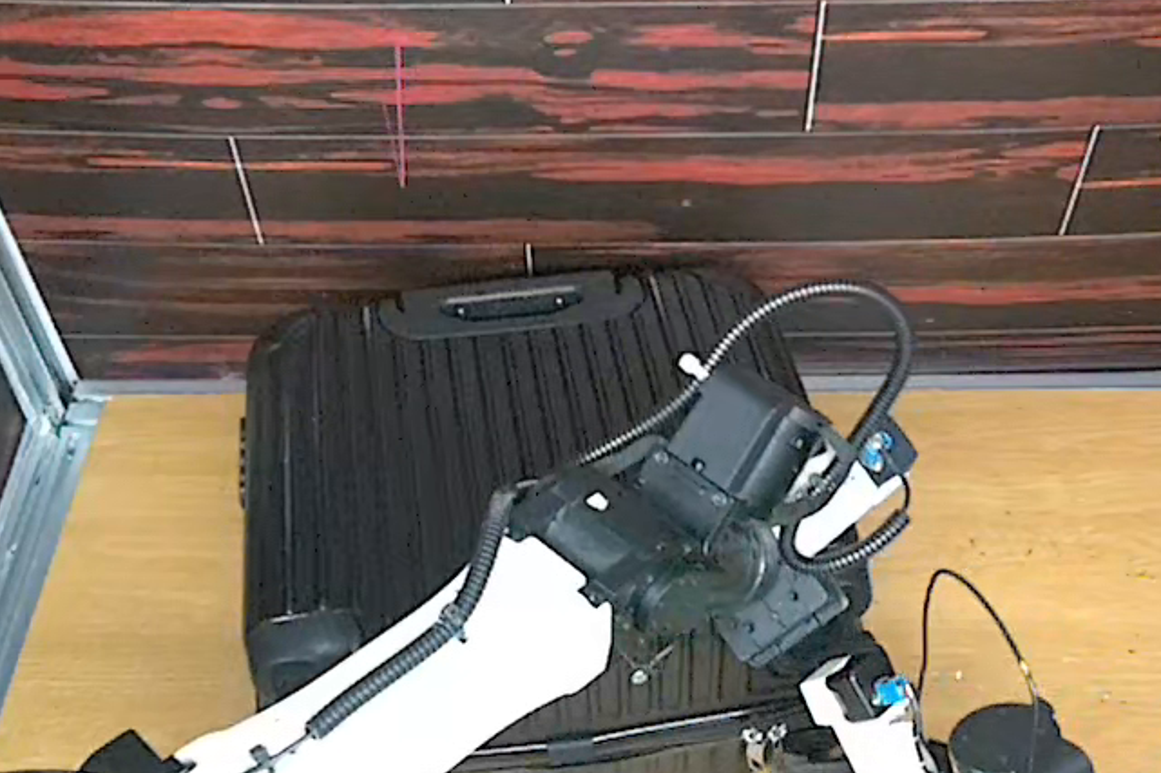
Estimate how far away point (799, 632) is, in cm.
74.7
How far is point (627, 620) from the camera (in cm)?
57.5
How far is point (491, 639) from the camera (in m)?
0.536
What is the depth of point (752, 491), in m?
0.634
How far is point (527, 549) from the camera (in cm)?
57.0
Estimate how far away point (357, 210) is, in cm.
106.9
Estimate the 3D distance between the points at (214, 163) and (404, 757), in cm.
71.8
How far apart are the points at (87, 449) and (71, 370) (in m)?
0.102
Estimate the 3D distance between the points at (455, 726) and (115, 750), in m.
0.126
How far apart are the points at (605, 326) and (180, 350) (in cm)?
48.7
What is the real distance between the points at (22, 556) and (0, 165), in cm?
32.7
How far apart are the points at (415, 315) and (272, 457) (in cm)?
16.9
